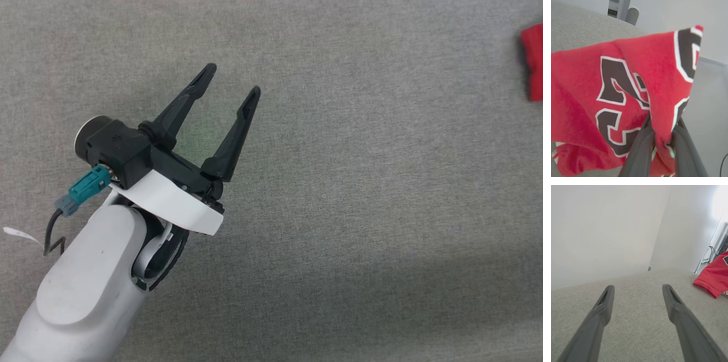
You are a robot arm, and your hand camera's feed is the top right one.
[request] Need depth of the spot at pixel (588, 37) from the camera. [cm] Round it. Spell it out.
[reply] twenty-nine centimetres
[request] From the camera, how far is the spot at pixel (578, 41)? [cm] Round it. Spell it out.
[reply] twenty-eight centimetres
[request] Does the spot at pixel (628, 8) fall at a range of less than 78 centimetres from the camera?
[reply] yes
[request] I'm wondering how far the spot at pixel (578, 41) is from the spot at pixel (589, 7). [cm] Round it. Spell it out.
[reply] twenty-two centimetres
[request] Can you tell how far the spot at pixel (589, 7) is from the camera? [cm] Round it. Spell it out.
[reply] forty-two centimetres
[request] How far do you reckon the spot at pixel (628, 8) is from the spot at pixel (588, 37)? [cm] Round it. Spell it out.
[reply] twenty-seven centimetres
